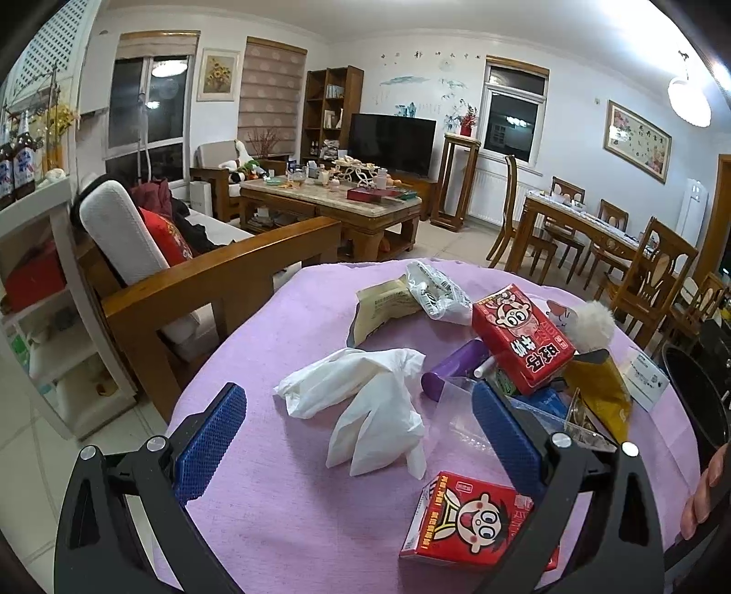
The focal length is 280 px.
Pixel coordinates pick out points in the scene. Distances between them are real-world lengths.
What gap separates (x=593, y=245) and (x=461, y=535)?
3434 millimetres

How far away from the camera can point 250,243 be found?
2.557ft

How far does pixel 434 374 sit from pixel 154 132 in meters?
3.44

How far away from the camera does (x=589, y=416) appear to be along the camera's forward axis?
18.4 cm

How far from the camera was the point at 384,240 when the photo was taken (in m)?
2.00

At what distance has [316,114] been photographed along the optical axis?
345.3cm

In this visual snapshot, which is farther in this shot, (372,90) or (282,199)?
(372,90)

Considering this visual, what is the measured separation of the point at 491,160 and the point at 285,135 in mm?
2803

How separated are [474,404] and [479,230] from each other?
140.09 inches

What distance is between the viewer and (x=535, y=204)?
1494mm

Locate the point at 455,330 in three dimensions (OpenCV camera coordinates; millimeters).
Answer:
(102, 25, 287)

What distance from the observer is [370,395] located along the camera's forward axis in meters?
0.15

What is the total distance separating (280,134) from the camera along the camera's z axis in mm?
3338

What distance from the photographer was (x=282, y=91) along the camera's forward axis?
2975 millimetres

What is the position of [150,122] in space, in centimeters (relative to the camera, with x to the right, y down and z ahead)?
(-219.8, -194.4, 187.5)

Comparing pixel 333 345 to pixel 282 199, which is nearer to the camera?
pixel 333 345

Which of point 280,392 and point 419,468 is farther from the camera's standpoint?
point 280,392

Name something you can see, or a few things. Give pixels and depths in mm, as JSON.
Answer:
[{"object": "wooden sofa", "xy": [191, 274], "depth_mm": 605}, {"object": "purple tube", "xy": [452, 366], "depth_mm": 215}, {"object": "purple cloth", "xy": [283, 328], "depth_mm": 254}, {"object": "red drink carton", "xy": [471, 521], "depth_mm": 105}, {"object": "crumpled white tissue", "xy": [366, 402], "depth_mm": 151}]
